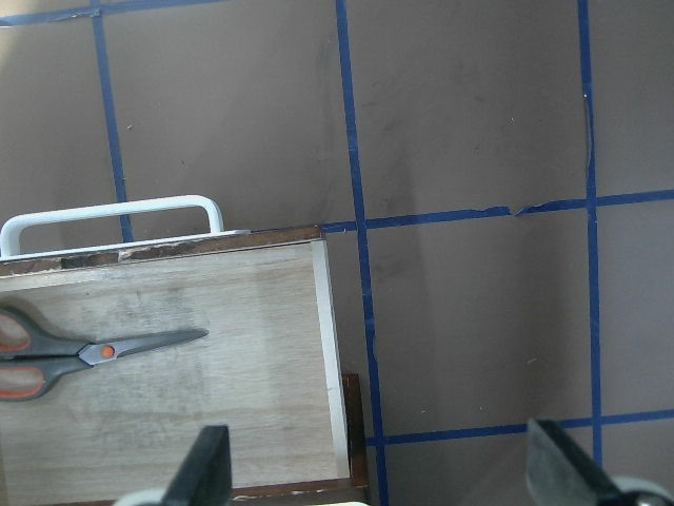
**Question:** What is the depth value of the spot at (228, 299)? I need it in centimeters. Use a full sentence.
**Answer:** Seen from the camera, the spot at (228, 299) lies at a depth of 39.9 centimeters.

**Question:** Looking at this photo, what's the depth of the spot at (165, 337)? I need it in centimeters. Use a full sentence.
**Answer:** The range from the camera to the spot at (165, 337) is 39.9 centimeters.

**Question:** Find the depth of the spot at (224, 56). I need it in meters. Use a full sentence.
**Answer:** The spot at (224, 56) sits 0.483 meters from the camera.

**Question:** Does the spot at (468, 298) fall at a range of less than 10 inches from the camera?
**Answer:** No

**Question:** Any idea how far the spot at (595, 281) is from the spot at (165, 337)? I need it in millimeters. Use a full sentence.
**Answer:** The spot at (595, 281) and the spot at (165, 337) are 422 millimeters apart.

